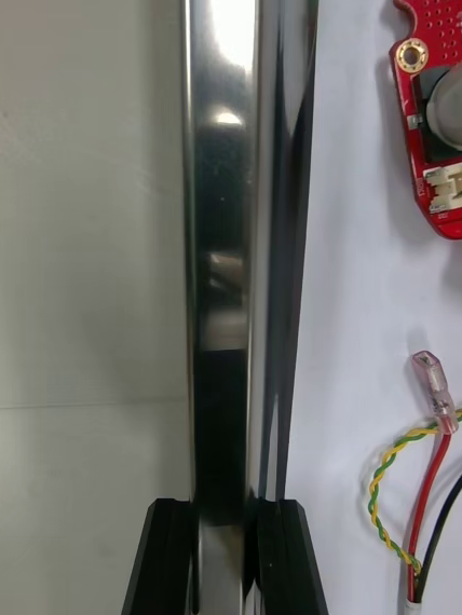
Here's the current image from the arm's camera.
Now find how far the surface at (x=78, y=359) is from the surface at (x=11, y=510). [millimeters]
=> 55 millimeters
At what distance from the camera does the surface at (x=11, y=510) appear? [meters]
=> 0.124 meters
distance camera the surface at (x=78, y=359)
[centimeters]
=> 10.9 centimeters
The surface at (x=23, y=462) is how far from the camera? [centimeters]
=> 11.9 centimeters
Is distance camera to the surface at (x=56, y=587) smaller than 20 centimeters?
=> yep
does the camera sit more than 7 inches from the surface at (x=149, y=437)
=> nope
